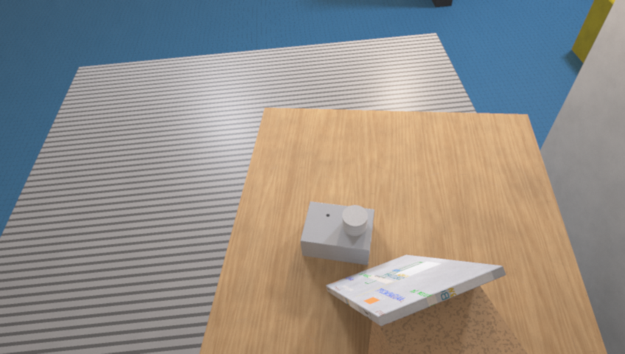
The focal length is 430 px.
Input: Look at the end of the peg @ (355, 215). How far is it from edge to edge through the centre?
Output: 2.5cm
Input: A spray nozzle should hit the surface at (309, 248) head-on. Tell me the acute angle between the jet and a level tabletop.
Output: 0 degrees
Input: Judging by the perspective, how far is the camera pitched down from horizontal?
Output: 49 degrees
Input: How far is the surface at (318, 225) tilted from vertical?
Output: 90 degrees
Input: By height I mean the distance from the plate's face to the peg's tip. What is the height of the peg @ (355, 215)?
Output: 1.8cm
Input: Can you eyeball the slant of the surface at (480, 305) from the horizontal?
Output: 0 degrees
